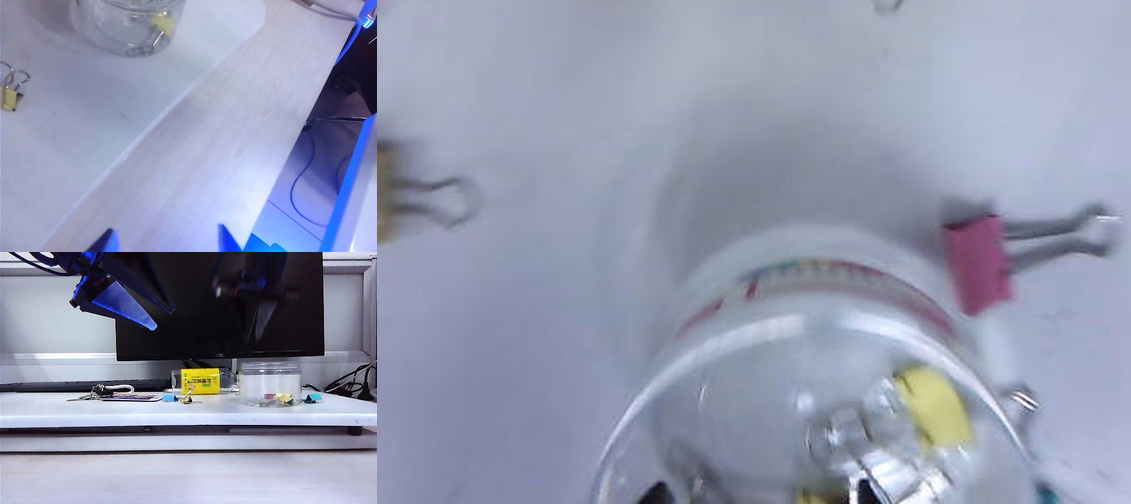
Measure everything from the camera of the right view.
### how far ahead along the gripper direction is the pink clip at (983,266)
Moving straight along its axis, the tool tip reaches the level of the pink clip at (983,266) after 10.6 centimetres.

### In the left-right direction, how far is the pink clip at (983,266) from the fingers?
The lateral shift required before the jaws line up with the pink clip at (983,266) is 4.8 centimetres to the right.

